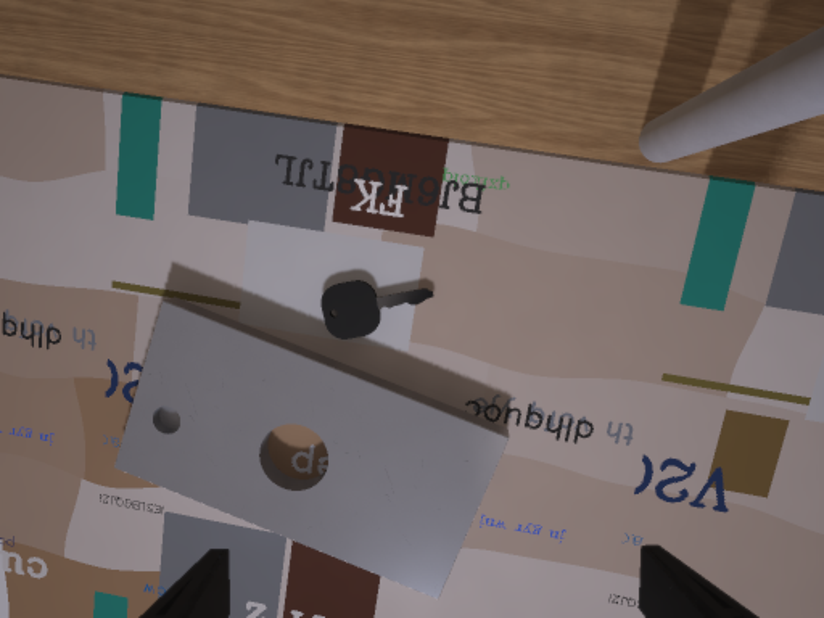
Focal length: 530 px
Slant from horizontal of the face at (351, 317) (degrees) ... 0
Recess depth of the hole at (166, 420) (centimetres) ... 0.6
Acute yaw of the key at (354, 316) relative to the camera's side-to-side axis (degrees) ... 12
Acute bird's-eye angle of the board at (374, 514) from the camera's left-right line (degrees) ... 21
